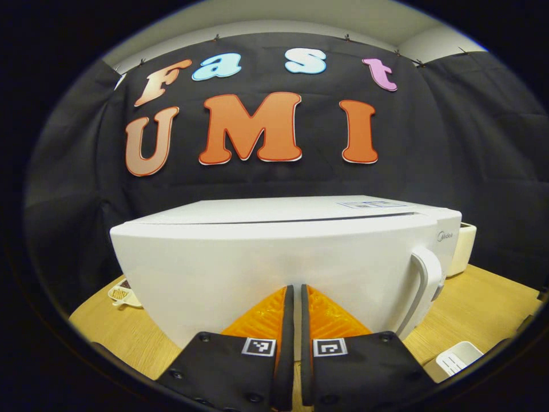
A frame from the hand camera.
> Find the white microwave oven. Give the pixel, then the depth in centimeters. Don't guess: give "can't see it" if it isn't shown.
(285, 252), 13.1 cm
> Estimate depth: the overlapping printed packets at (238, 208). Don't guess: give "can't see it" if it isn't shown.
can't see it
